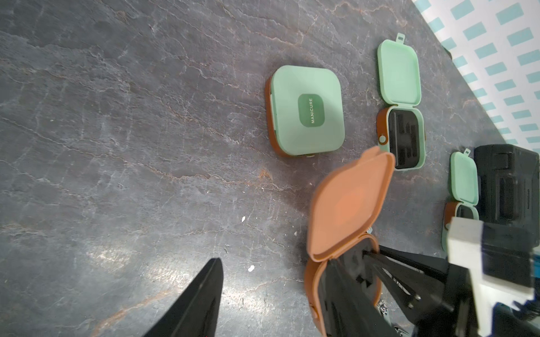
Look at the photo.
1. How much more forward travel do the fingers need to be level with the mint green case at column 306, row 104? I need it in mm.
189 millimeters
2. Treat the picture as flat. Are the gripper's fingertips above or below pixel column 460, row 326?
above
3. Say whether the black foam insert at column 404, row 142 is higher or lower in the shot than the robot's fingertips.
higher
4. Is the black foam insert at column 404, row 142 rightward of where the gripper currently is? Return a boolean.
true
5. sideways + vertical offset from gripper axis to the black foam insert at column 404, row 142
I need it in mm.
244 millimeters right, 36 millimeters down
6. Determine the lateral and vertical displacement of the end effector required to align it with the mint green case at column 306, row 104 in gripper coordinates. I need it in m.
0.05 meters right, 0.04 meters up
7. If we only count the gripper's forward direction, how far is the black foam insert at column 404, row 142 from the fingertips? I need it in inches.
10 inches
